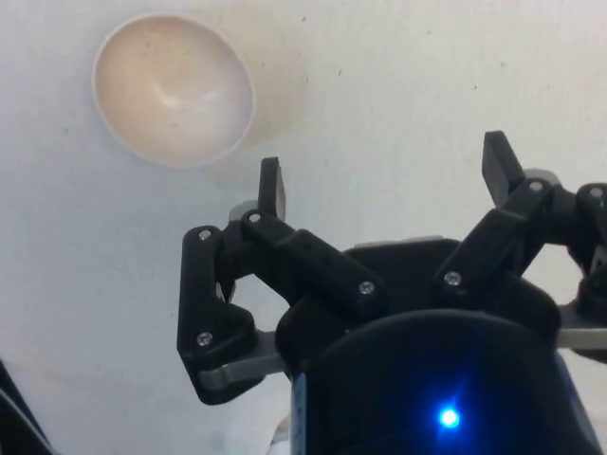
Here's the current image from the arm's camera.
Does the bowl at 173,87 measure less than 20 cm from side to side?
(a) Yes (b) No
a
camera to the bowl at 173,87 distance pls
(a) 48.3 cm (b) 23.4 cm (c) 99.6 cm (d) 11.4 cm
a
